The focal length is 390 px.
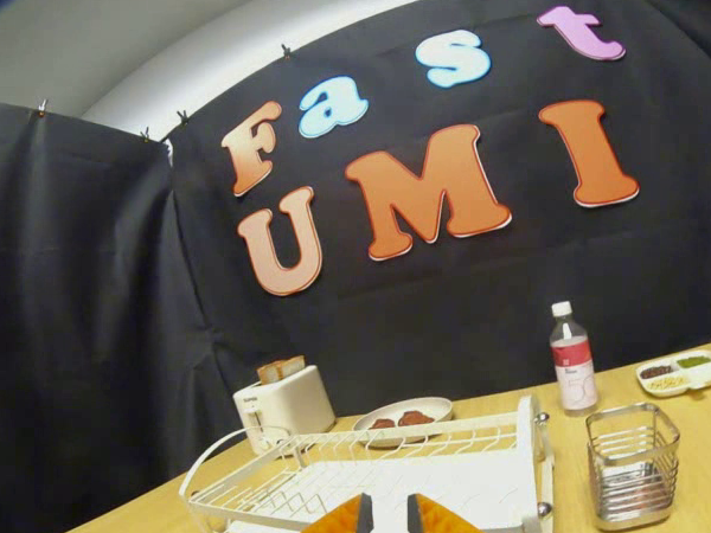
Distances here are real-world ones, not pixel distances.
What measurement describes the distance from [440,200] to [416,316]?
0.31m

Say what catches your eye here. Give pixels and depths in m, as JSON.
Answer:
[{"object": "toaster", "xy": [286, 403], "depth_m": 0.660}]

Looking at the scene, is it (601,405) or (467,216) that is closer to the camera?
(601,405)

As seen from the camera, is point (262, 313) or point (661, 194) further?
point (262, 313)

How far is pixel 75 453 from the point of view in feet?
2.40

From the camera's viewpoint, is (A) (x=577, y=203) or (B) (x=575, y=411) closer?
(B) (x=575, y=411)

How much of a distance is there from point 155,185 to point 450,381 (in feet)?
4.07

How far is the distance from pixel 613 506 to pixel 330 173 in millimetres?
987

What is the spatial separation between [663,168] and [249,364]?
4.176 feet

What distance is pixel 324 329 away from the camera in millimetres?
1001

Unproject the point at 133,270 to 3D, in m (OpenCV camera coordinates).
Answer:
(-0.713, -0.019, 1.109)

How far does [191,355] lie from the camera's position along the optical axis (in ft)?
3.77

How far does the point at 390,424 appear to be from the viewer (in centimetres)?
66.3

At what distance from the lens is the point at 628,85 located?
65.8cm

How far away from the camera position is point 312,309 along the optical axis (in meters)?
1.02

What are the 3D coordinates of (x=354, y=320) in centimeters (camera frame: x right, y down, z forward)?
(-0.2, 15.3, 96.0)

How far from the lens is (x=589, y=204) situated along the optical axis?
0.71m

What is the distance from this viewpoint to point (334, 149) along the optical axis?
39.55 inches
